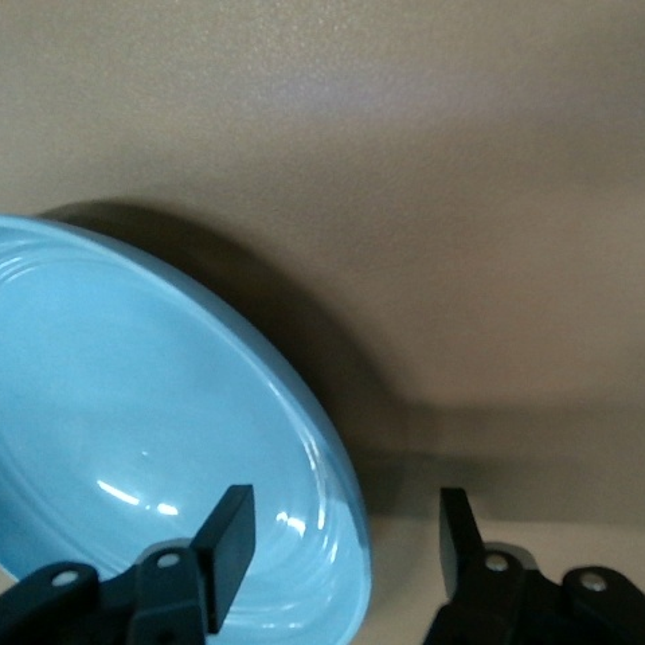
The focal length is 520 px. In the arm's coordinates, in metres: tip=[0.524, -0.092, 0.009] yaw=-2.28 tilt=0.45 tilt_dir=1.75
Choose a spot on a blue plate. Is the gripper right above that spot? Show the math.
Blue plate: pixel (116, 395)
Going straight down, the gripper lands at: (363, 482)
Offset right in the image: about -0.090 m
Offset up in the image: about 0.022 m
Image right, in the arm's axes = (cos(yaw), sin(yaw)) = (cos(-2.28), sin(-2.28)) = (-0.651, -0.759)
Image up, in the arm's axes = (-sin(yaw), cos(yaw)) = (0.759, -0.651)
Move = offset right * image right + offset up * image up = -0.090 * (-0.651, -0.759) + 0.022 * (0.759, -0.651) = (0.075, 0.054) m
New position = tip + move = (0.524, -0.092) + (0.075, 0.054) = (0.599, -0.038) m
Distance to move = sqrt(0.075^2 + 0.054^2) = 0.092 m
Lined up (within 0.02 m)? 0.092 >= 0.02, so no
